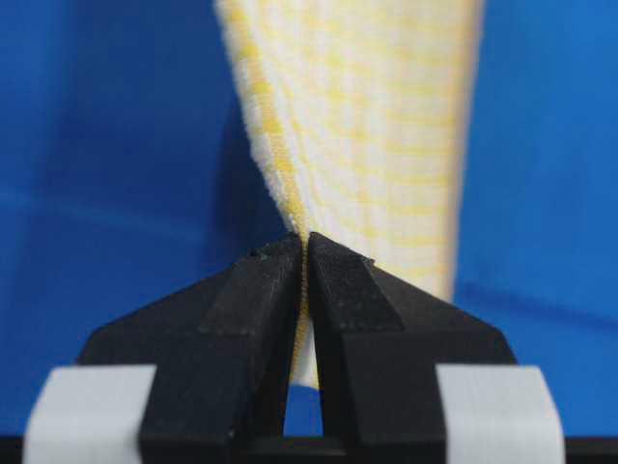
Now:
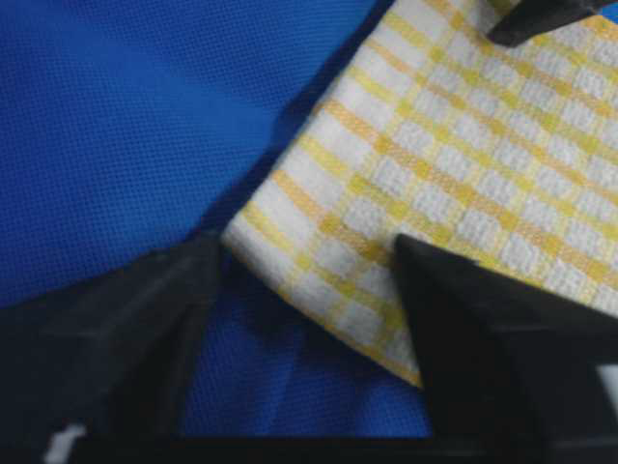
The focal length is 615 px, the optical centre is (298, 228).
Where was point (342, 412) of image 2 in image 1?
out of view
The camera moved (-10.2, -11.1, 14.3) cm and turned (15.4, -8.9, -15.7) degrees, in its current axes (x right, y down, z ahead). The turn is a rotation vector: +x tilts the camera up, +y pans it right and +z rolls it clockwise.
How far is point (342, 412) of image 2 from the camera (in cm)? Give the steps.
Same point in image 1: out of view, so can't triangulate
Estimated depth ≈ 14.8 cm
